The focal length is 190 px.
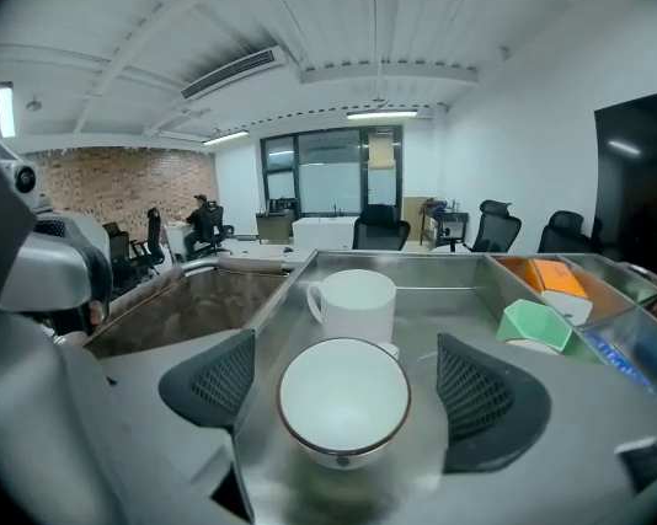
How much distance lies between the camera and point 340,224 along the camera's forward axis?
342.9cm

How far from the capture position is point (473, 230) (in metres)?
2.122

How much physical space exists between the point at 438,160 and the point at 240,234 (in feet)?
16.071

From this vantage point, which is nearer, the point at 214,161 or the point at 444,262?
the point at 444,262

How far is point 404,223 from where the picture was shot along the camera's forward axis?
1299mm

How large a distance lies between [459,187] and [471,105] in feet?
4.141

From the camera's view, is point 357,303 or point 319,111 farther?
point 319,111

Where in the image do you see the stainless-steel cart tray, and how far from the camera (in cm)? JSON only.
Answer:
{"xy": [439, 306], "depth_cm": 28.9}

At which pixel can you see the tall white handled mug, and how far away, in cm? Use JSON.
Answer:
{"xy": [353, 301], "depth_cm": 17.9}

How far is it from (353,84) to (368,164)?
1.649 m

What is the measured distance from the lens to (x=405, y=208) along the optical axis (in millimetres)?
3362

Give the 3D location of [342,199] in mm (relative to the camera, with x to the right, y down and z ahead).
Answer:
(303, -1387, 3941)

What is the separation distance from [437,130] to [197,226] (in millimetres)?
4830

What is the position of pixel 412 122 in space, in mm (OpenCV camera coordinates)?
(1615, -2712, 2803)

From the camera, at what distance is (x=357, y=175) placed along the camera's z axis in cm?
364.2

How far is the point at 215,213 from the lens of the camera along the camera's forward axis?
3.121 metres

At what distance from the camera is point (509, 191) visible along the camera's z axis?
1.321 meters

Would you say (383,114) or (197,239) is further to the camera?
(197,239)

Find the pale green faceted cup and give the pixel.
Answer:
(535, 322)

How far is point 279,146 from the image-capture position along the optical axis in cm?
376.8
